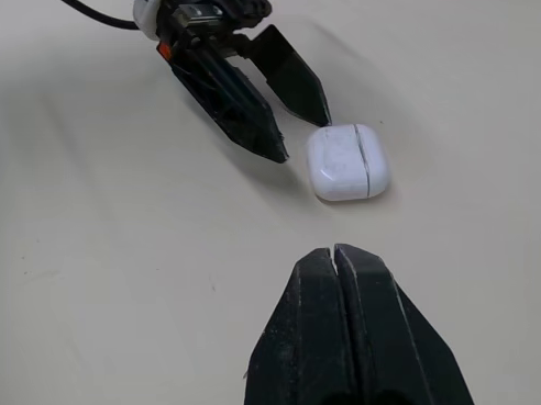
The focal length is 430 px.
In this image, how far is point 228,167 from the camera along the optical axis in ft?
0.852

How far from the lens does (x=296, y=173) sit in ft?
0.836

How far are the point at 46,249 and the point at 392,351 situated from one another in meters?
0.215

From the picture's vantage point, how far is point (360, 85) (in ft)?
0.997

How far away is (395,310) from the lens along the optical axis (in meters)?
0.068

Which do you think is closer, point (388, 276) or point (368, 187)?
point (388, 276)

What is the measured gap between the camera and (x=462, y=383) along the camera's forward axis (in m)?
0.060

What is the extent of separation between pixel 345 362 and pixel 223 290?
0.155 metres

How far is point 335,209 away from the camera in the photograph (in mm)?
239

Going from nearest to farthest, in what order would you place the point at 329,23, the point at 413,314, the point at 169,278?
1. the point at 413,314
2. the point at 169,278
3. the point at 329,23

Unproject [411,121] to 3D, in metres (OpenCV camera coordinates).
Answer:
(0.093, -0.054, 0.280)

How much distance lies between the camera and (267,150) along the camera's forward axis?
222 mm

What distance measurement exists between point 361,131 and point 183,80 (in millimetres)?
106

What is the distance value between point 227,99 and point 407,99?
140 mm

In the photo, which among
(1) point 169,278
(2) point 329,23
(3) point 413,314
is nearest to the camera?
(3) point 413,314

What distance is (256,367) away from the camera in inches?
2.49

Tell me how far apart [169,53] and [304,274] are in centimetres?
19.1

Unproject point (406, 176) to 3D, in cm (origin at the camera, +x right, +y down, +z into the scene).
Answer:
(8.1, -1.5, 25.1)

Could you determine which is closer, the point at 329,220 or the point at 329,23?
the point at 329,220

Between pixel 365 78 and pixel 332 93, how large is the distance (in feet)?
0.106

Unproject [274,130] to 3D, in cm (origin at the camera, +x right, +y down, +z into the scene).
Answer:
(0.2, -3.6, 21.9)

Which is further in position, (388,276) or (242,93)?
(242,93)

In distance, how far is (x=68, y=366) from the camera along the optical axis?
18.9 cm
